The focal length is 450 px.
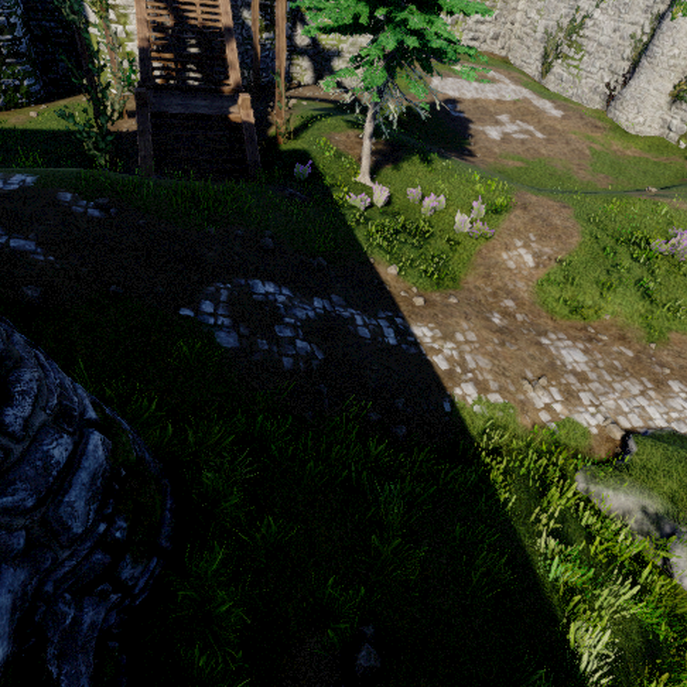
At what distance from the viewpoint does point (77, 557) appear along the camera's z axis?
387cm

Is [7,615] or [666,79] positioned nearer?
[7,615]

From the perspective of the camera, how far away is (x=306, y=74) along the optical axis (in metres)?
25.6

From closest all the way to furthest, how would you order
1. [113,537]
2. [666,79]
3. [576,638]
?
1. [113,537]
2. [576,638]
3. [666,79]

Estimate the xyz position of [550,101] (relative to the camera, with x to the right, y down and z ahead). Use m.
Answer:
(13.06, -15.23, 27.89)

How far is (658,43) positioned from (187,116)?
25433mm

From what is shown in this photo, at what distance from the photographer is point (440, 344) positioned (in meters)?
10.3

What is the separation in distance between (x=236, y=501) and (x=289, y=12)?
26.1 m

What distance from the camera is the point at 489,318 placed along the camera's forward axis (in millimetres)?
11489

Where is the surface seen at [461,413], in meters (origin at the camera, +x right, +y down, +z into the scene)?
(2.39, 1.40, 9.05)

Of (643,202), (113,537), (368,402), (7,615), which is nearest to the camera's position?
(7,615)

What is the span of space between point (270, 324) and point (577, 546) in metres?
6.15

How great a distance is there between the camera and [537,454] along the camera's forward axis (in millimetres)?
8618

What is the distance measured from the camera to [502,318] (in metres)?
11.7

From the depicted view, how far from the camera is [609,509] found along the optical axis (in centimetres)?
804

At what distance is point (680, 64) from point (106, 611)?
32696 millimetres

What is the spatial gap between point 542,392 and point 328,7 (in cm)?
1168

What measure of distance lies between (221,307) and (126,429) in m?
3.55

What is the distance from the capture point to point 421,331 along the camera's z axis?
10.5 metres

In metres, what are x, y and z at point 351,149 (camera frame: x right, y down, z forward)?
(0.35, -7.77, 17.98)

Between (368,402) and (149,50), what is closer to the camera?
(368,402)

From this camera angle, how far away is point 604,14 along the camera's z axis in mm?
27671

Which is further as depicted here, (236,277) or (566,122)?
(566,122)
